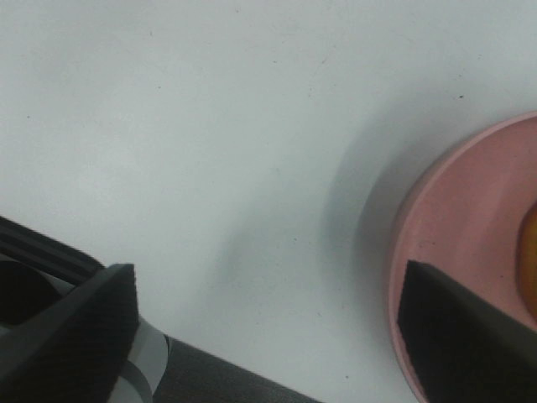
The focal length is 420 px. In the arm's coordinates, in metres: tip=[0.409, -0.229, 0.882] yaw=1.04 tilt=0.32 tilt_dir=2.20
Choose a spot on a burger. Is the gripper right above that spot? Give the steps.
Burger: at (529, 260)
Where the gripper would land: (234, 220)
Offset right in the image ≈ 0.172 m
Offset up in the image ≈ -0.022 m
Image right, in the arm's axes = (cos(yaw), sin(yaw)) = (cos(1.04), sin(1.04)) = (0.506, 0.862)
Image up, in the arm's axes = (-sin(yaw), cos(yaw)) = (-0.862, 0.506)
Move = offset right · image right + offset up · image up = 0.172 · (0.506, 0.862) + (-0.022) · (-0.862, 0.506) = (0.106, 0.137) m
New position = tip + move = (0.409, -0.229) + (0.106, 0.137) = (0.515, -0.092) m
Length of the move = √(0.106² + 0.137²) = 0.173 m
Lined up (within 0.02 m)? 0.173 ≥ 0.02, so no
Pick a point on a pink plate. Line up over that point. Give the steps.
Pink plate: at (471, 243)
Where the gripper would land: (234, 220)
Offset right in the image ≈ 0.145 m
Offset up in the image ≈ -0.014 m
Image right, in the arm's axes = (cos(yaw), sin(yaw)) = (cos(1.04), sin(1.04)) = (0.506, 0.862)
Image up, in the arm's axes = (-sin(yaw), cos(yaw)) = (-0.862, 0.506)
Move = offset right · image right + offset up · image up = 0.145 · (0.506, 0.862) + (-0.014) · (-0.862, 0.506) = (0.085, 0.118) m
New position = tip + move = (0.409, -0.229) + (0.085, 0.118) = (0.494, -0.111) m
Length of the move = √(0.085² + 0.118²) = 0.145 m
Lined up to begin with (within 0.02 m)? 0.145 ≥ 0.02, so no
